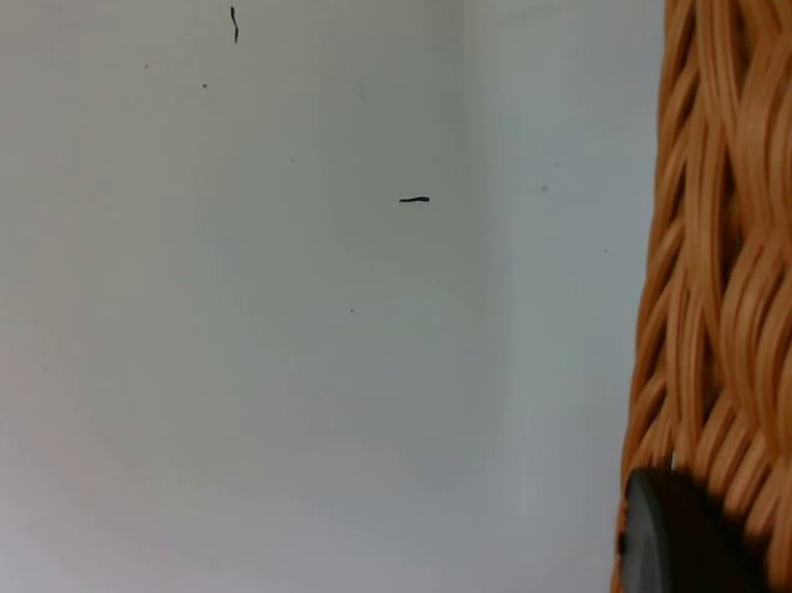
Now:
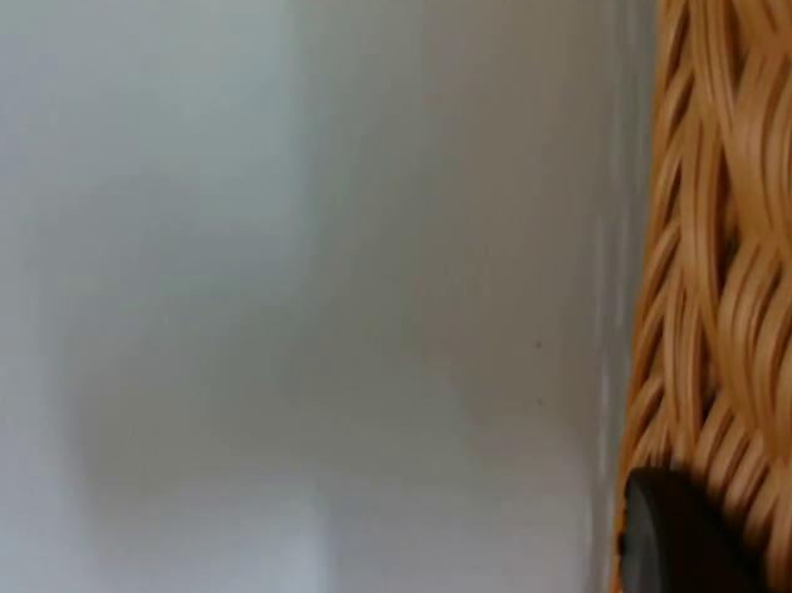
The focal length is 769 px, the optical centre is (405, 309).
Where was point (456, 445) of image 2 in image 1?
out of view
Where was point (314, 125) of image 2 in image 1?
out of view
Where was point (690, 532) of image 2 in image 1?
on the gripper
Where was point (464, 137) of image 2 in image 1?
out of view
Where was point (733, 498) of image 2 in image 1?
moved
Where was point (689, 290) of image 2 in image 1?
moved
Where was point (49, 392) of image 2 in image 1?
out of view
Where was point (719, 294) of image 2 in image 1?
moved
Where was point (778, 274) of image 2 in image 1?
moved
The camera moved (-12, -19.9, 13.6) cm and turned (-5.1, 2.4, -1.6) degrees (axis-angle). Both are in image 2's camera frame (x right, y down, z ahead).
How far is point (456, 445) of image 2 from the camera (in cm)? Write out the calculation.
Match in image 1: out of view, so can't triangulate
Depth ~ 13.1 cm
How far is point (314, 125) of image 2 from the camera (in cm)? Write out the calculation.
Match in image 1: out of view, so can't triangulate
Depth ~ 11.0 cm
